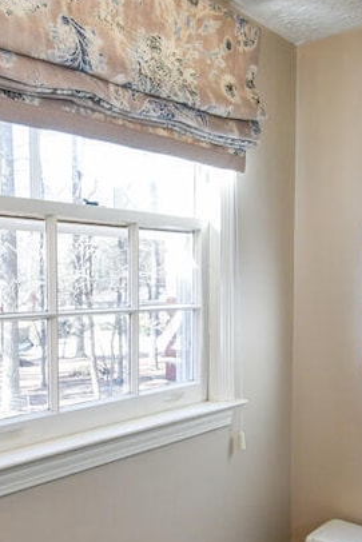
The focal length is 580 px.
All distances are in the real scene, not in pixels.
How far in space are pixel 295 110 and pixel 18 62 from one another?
3.79 feet

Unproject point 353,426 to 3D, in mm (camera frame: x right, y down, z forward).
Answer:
(569, 522, 1900)

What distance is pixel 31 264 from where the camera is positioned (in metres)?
1.30

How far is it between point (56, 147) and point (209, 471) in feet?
3.27

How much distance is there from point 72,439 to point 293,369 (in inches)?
38.8

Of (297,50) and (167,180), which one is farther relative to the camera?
(297,50)

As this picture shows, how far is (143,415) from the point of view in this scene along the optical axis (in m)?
1.53

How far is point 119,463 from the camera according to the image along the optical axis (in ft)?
4.58

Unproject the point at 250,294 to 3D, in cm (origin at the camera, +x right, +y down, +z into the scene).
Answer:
(22, 8, 186)

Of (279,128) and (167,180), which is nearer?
(167,180)

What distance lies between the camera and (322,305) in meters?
1.99

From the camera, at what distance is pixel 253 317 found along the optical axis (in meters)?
1.87

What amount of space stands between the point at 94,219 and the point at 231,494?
961 millimetres

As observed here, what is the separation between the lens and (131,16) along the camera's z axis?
1387mm

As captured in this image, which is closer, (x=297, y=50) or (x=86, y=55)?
(x=86, y=55)

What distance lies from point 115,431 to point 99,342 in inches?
9.0

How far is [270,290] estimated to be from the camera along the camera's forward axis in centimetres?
195

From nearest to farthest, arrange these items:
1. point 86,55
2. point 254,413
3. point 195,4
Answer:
point 86,55, point 195,4, point 254,413

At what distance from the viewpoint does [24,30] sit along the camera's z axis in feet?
3.78

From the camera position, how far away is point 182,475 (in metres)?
1.58

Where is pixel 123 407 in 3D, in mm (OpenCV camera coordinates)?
(-150, 359, 1472)

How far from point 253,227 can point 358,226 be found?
0.35 metres

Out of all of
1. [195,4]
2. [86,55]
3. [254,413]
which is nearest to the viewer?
[86,55]
